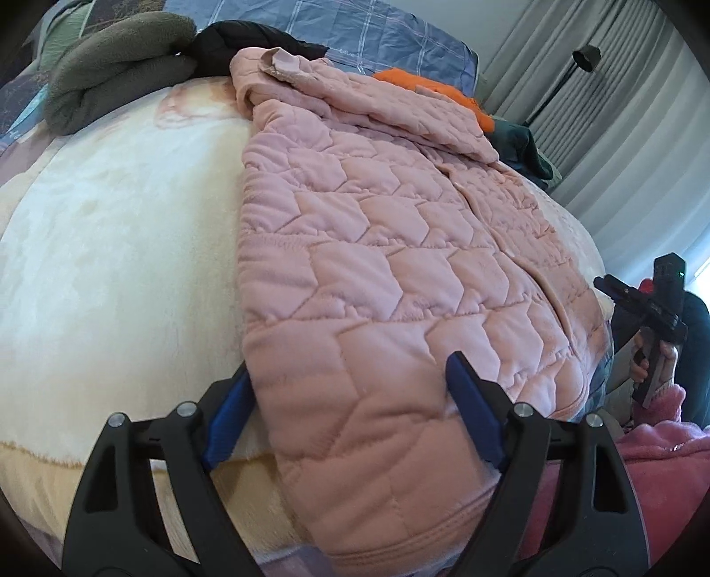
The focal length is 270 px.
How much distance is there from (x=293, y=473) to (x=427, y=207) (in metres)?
0.212

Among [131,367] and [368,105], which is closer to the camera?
[131,367]

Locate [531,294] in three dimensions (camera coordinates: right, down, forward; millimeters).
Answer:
(147, 10, 194)

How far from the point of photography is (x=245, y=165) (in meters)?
0.159

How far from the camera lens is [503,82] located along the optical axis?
3.893 feet

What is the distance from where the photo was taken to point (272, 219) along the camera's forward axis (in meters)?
0.144

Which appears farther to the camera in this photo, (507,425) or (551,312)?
(551,312)

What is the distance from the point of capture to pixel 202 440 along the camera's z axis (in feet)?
0.200

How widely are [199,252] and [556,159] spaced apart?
157.0 centimetres

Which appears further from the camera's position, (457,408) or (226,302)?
(226,302)

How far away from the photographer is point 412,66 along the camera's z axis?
0.948 m

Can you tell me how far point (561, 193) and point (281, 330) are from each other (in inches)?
60.89

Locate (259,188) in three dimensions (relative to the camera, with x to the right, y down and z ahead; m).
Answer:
(-0.057, -0.056, 0.149)

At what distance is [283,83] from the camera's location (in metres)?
0.227

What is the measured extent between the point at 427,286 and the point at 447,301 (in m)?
0.015

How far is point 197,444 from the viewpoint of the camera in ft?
0.193

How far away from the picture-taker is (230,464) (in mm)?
85
